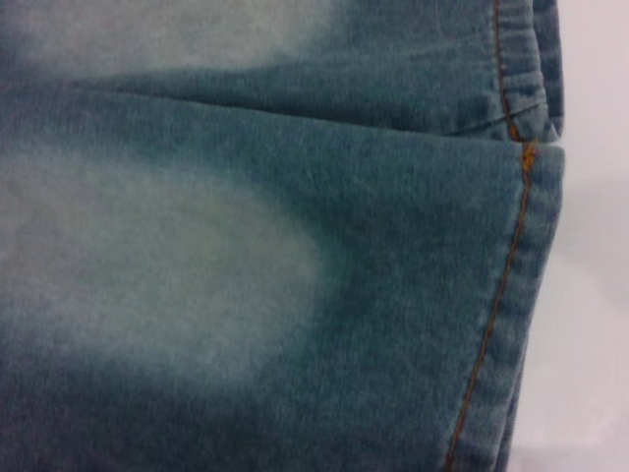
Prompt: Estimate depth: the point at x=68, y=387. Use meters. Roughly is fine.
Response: About 0.24 meters

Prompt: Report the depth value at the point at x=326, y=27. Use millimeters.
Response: About 276 millimeters

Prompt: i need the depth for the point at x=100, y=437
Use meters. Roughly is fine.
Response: About 0.24 meters

